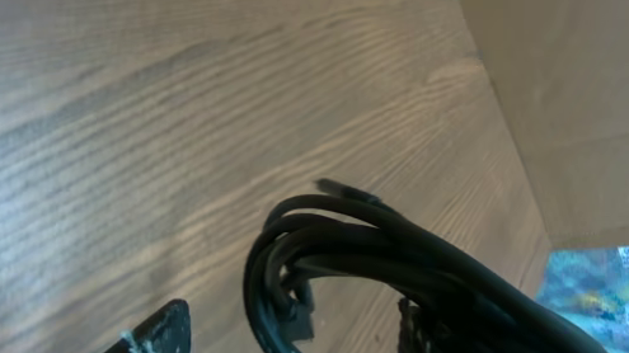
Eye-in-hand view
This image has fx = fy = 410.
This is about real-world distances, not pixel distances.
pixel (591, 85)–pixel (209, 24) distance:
0.667 m
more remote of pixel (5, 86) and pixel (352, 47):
pixel (352, 47)
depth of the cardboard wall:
0.712 m
